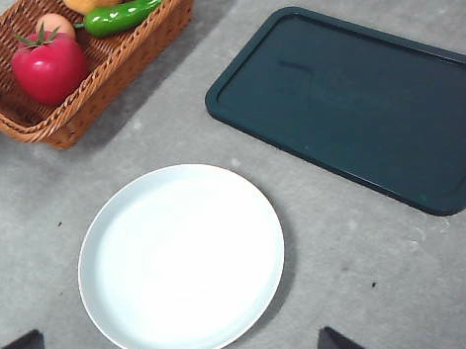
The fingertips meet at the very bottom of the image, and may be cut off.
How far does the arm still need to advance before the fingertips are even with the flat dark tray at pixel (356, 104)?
343 mm.

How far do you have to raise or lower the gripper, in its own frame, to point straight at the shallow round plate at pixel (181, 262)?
Down: 96 mm.

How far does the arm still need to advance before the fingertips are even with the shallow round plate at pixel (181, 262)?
263 mm.

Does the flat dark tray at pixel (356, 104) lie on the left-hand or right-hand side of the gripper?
Right.

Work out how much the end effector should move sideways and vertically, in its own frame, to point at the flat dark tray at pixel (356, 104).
Right: 168 mm; up: 34 mm.

